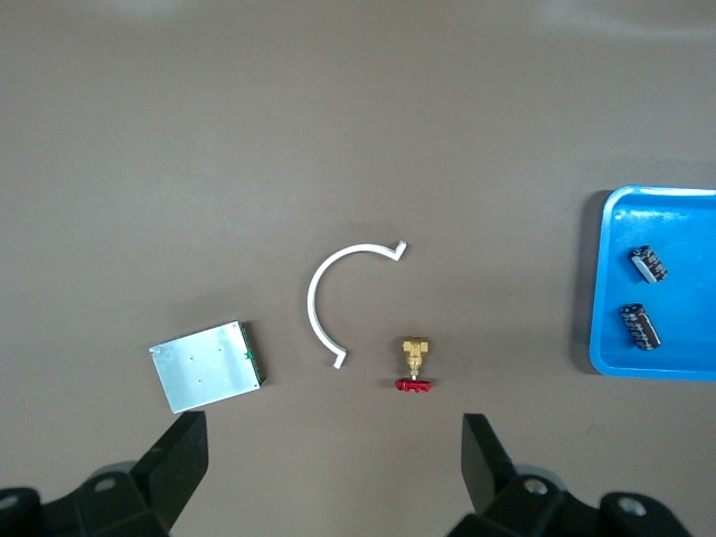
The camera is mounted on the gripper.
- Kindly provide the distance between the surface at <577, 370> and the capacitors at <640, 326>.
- Looks like 10.5 centimetres.
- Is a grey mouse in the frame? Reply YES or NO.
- NO
